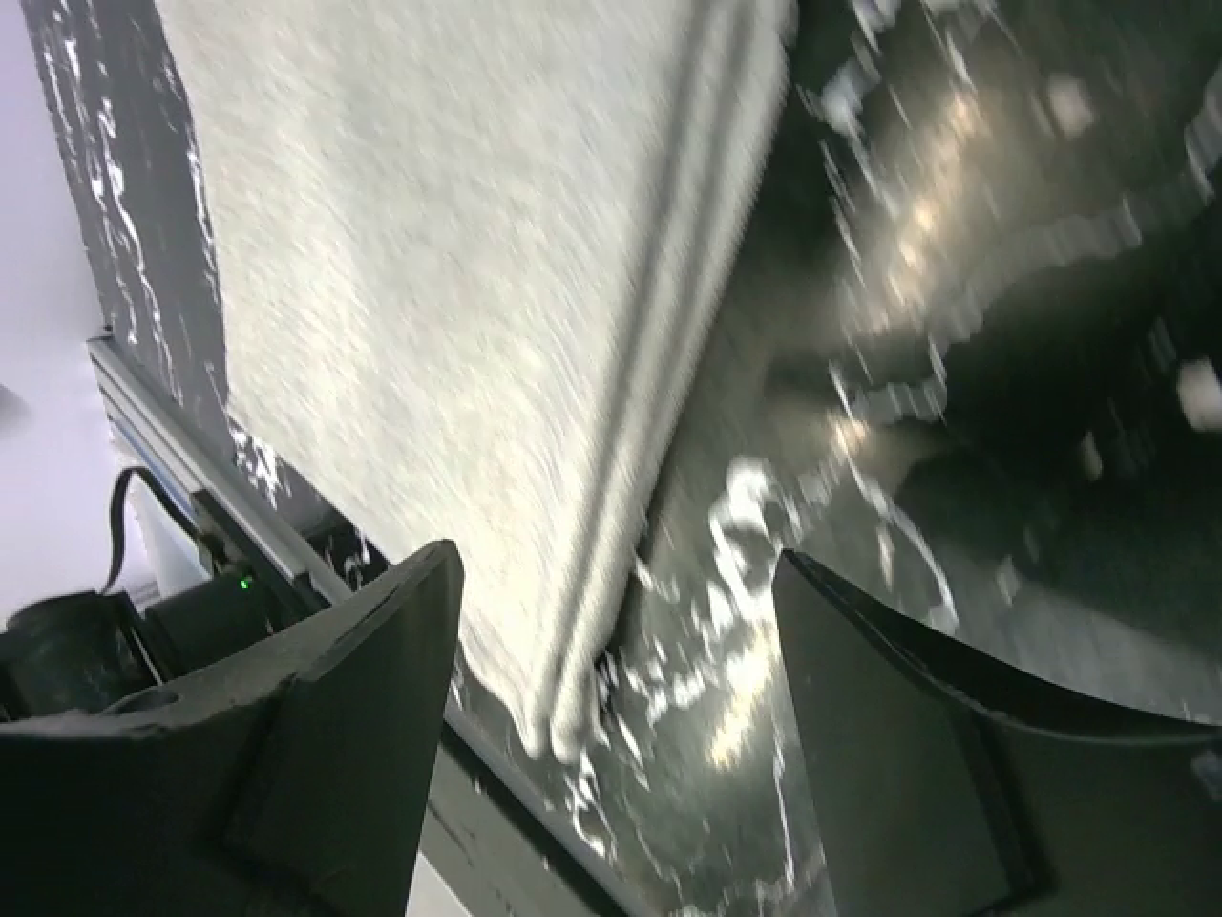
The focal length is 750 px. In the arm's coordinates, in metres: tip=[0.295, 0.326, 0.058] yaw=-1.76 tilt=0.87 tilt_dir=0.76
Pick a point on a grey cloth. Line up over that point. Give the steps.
Grey cloth: at (482, 201)
Going straight down, the gripper lands at: (747, 488)
Offset right in the image ~ -0.083 m
Offset up in the image ~ 0.062 m
Image right, in the arm's axes = (cos(yaw), sin(yaw)) = (cos(-1.76), sin(-1.76)) = (-0.188, -0.982)
Image up, in the arm's axes = (-sin(yaw), cos(yaw)) = (0.982, -0.188)
Move = offset right * image right + offset up * image up = -0.083 * (-0.188, -0.982) + 0.062 * (0.982, -0.188) = (0.076, 0.070) m
Target = tip + move = (0.295, 0.326) + (0.076, 0.070) = (0.371, 0.396) m
Length of the move = sqrt(0.076**2 + 0.070**2) = 0.103 m
Lined up before the move (within 0.02 m)? 0.103 >= 0.02, so no
